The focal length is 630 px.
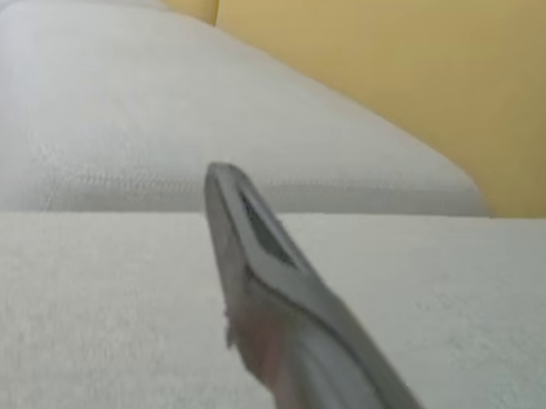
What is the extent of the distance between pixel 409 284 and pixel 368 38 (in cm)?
74.8

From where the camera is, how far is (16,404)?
25.7 cm

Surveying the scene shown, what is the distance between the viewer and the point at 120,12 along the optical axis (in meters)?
1.423

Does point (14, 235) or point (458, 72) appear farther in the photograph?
point (458, 72)

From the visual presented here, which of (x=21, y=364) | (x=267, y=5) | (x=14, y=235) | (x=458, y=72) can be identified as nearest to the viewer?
(x=21, y=364)

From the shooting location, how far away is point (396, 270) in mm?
475

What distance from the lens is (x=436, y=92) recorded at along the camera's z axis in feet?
3.235

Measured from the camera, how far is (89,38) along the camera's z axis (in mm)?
1061

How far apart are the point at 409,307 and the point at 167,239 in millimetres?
152

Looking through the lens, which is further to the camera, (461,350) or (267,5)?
(267,5)

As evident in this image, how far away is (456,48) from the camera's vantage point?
0.962m

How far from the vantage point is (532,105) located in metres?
0.860

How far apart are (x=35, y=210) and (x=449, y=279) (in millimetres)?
381

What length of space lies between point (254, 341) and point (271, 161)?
64.0 cm

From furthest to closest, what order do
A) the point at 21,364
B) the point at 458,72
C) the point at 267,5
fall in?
the point at 267,5, the point at 458,72, the point at 21,364

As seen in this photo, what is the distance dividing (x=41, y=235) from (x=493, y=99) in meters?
0.676

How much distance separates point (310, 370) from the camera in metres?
0.078

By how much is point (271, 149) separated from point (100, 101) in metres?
0.214

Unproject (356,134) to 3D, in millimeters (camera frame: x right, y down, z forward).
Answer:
(100, -89, 851)

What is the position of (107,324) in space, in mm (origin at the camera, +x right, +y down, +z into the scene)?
(-83, 63, 324)

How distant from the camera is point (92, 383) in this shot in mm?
282

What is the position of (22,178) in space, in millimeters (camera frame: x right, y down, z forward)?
(-263, -24, 642)
